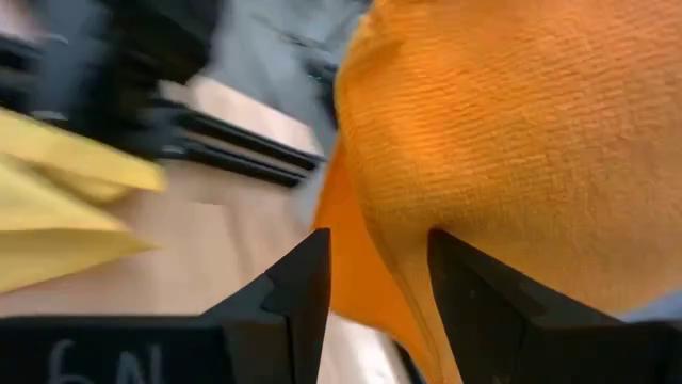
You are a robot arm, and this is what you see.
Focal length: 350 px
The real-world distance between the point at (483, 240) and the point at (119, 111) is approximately 13 inches.
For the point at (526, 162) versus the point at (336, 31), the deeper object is the point at (336, 31).
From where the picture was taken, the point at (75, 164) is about 10 inches away.
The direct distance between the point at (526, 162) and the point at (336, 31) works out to 171 inches.
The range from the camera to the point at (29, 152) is 10 inches.
